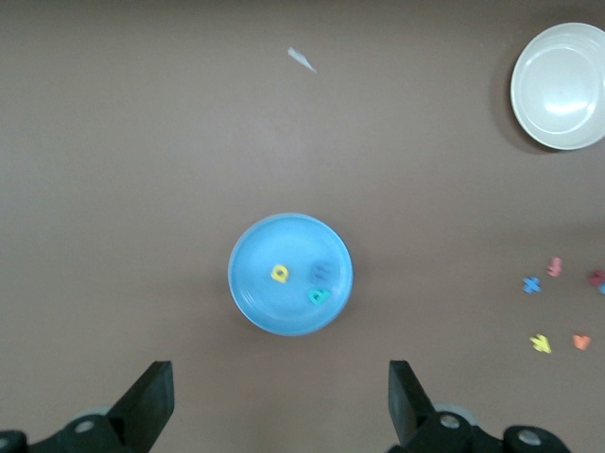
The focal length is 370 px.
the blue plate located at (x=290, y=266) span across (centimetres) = 20
